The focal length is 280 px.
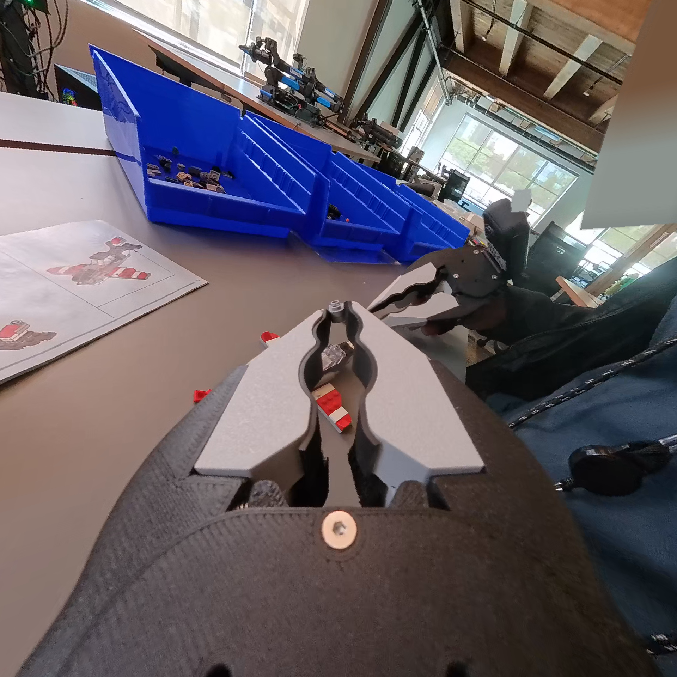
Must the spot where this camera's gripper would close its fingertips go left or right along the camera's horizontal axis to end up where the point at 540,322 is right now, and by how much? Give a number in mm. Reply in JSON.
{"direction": "right", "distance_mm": 248}

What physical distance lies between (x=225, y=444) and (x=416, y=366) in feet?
0.199

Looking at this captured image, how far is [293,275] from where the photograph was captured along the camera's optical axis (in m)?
0.380

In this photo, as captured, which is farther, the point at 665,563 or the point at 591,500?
the point at 591,500

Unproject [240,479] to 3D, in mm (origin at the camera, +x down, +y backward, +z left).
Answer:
(31, -63, 22)

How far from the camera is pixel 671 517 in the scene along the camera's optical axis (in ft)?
0.519

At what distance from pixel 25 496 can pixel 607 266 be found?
6945mm

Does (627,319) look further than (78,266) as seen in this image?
Yes

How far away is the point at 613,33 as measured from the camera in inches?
122.78

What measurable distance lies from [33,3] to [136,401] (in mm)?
1437

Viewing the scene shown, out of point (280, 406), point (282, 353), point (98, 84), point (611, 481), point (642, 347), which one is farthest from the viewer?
point (98, 84)

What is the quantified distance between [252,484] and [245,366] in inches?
1.62

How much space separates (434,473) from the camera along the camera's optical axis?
0.063 m

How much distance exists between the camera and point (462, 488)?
6.1 centimetres

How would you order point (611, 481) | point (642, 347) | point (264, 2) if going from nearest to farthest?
point (611, 481), point (642, 347), point (264, 2)

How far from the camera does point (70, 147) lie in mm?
374

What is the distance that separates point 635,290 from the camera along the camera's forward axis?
280 millimetres

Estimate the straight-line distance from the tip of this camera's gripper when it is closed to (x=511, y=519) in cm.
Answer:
11.5

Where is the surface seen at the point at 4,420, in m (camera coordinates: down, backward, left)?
(0.042, -0.146, 0.172)

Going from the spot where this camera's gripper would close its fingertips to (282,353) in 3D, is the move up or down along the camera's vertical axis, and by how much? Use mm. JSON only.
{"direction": "down", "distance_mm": 21}

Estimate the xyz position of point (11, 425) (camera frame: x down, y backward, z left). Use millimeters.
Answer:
(44, -146, 168)

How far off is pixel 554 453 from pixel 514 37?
7677mm

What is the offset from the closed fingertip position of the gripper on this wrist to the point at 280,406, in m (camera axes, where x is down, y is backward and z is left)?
(0.035, 0.073, 0.017)

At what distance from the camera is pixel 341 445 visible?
0.220m

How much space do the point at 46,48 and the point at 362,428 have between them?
9.473ft

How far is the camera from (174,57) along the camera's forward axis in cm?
170.6

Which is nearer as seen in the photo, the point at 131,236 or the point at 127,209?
the point at 131,236
